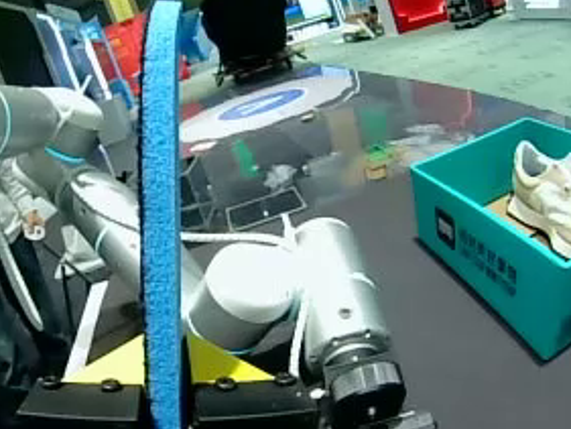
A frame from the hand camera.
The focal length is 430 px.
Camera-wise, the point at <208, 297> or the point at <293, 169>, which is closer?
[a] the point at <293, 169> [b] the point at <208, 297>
[b] the point at <208, 297>
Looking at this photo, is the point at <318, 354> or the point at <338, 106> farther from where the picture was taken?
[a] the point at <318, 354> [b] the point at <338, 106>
[b] the point at <338, 106>
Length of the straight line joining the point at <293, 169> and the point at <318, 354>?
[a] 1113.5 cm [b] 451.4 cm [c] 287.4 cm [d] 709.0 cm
[c] 287.4 cm
